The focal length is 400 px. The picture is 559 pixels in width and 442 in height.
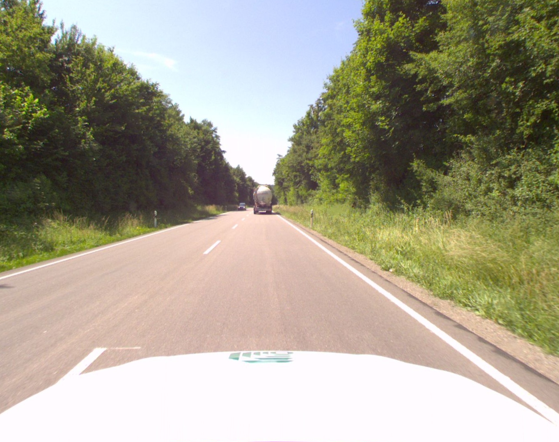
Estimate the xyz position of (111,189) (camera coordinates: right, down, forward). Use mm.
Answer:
(-11859, -2164, 27032)

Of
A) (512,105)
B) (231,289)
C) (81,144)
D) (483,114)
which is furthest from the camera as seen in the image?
(81,144)

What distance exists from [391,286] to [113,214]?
24.7 metres

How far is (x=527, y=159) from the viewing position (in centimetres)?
1167

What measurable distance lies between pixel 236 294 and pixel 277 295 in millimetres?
690

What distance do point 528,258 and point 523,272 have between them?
42.9 inches

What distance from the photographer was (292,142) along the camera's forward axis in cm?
6027

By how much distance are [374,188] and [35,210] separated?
18.8 m

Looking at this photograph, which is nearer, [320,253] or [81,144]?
[320,253]

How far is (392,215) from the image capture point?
19085 mm

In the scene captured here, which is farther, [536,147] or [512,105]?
[512,105]

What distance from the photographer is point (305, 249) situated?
1284cm

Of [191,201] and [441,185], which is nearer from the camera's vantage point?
[441,185]

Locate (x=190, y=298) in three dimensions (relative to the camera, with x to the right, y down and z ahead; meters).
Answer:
(-1.48, 1.22, 6.44)

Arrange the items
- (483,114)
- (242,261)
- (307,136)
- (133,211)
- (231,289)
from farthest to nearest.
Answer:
(307,136) → (133,211) → (483,114) → (242,261) → (231,289)

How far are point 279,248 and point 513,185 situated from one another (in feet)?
24.3

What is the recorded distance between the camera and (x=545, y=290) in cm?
565

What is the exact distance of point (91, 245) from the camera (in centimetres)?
1447

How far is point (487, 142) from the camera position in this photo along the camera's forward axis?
43.9 feet

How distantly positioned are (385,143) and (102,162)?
19.1m

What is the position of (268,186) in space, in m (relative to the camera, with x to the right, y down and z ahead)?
(-1.74, -4.56, 52.92)

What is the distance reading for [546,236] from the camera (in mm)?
9230

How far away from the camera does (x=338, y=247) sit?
1365cm
